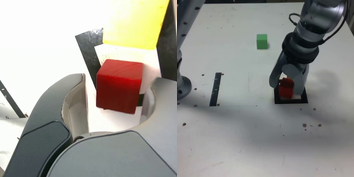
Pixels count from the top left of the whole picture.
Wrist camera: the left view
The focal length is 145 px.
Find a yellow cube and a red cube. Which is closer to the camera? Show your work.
Yellow cube: at (135, 22), depth ≈ 10.4 cm
Red cube: at (118, 86), depth ≈ 13.0 cm
Comparison: 10.4 < 13.0
Answer: yellow cube
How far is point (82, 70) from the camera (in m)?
0.185
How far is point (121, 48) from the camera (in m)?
0.154
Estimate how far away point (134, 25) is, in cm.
10.5
